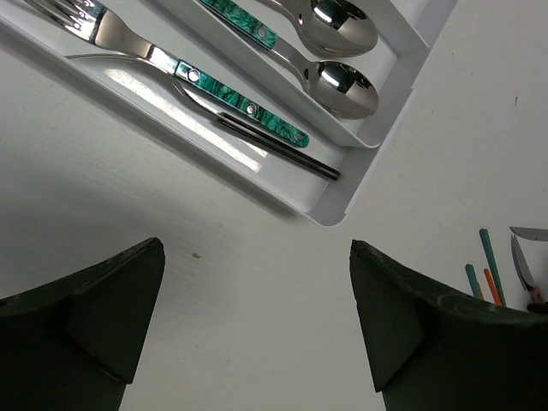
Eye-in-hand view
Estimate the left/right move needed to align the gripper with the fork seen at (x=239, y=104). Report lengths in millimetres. Left by 16 millimetres
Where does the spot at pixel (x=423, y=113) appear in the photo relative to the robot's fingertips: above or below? Above
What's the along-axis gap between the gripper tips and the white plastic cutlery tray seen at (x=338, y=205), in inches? Roughly 3.7 inches
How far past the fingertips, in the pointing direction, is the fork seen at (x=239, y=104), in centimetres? Roughly 12.7 centimetres
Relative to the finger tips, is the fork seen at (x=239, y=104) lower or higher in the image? Higher
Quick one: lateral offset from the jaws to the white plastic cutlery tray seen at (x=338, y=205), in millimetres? Right by 62 millimetres
